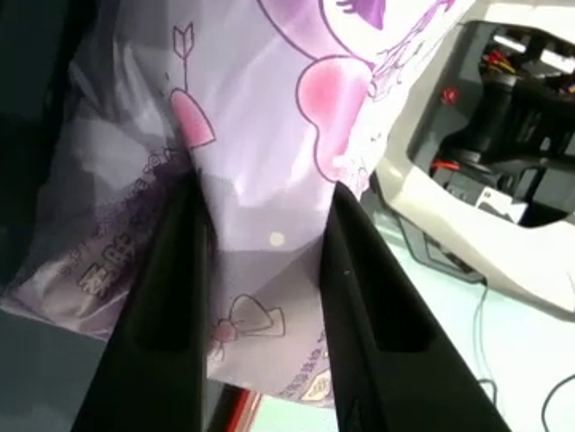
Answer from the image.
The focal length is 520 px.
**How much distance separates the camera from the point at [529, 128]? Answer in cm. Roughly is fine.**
86 centimetres.

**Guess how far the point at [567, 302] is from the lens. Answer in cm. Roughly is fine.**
100 centimetres.

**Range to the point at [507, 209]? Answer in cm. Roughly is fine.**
92 centimetres.

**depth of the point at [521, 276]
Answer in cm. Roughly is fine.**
97 centimetres.

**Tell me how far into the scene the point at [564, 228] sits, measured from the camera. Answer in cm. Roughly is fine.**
95 centimetres.

